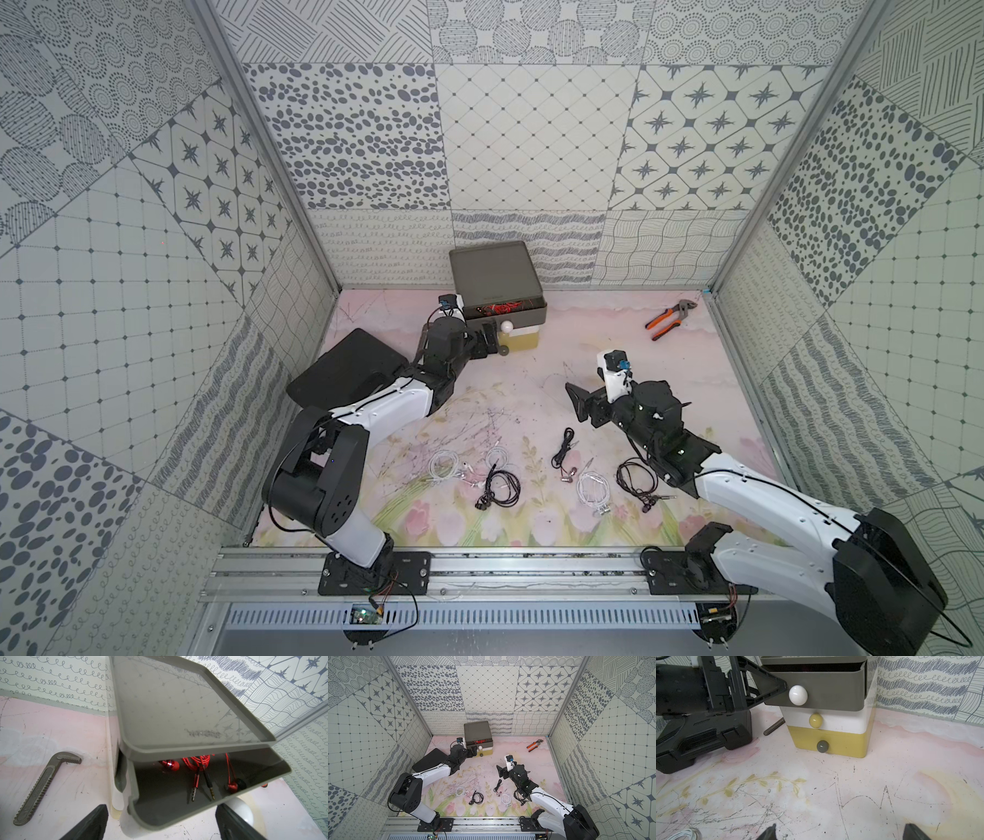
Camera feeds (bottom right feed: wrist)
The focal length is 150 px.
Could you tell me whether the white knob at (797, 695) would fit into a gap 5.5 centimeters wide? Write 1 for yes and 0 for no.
1
